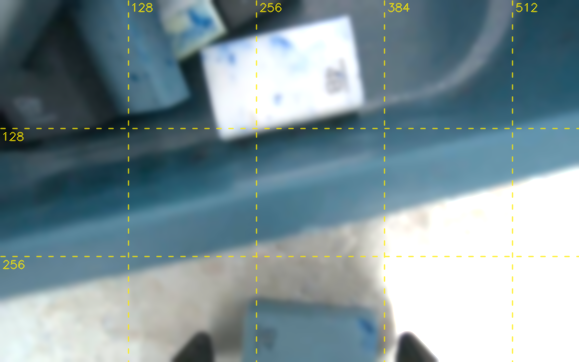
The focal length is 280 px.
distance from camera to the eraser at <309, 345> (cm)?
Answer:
8.9
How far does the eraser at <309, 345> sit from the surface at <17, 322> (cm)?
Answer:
10.1
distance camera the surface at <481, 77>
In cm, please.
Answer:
8.3
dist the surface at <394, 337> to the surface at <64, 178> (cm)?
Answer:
12.2
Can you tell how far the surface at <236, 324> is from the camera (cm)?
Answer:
9.9
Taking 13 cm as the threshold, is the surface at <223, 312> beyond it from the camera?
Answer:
no
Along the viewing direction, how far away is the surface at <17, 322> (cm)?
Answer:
10.1
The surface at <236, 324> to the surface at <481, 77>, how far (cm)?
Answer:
11.2
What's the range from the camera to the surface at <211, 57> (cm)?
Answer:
8.0
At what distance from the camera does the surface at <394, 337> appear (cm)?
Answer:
9.9
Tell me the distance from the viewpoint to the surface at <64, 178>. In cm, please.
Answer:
9.1
